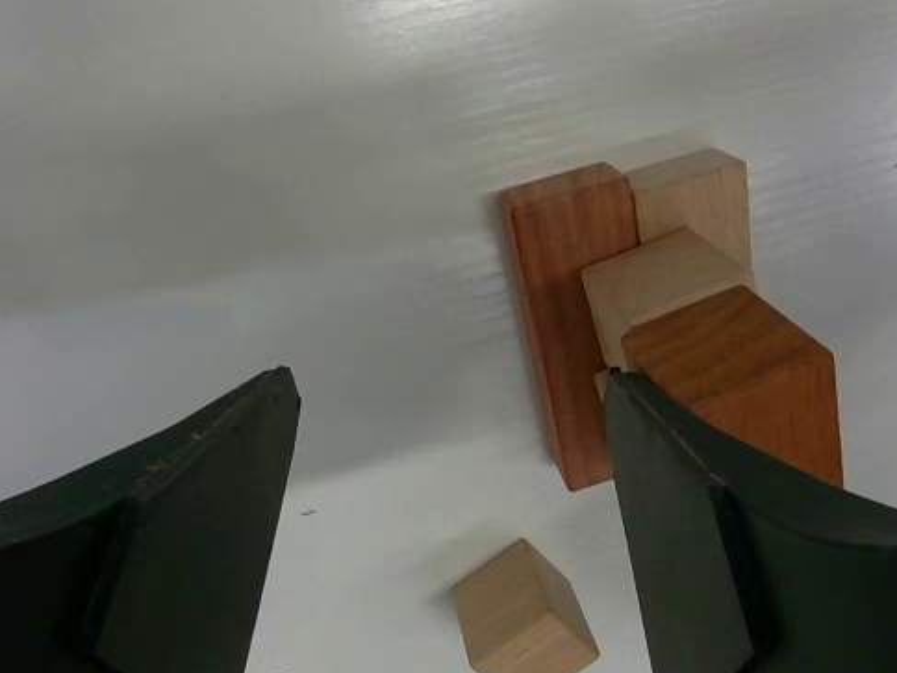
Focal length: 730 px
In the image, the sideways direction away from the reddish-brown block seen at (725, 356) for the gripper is left.
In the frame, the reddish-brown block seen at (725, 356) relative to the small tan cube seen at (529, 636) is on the right.
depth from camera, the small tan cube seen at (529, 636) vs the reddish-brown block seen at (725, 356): farther
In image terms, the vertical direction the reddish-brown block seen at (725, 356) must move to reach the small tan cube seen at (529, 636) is down.
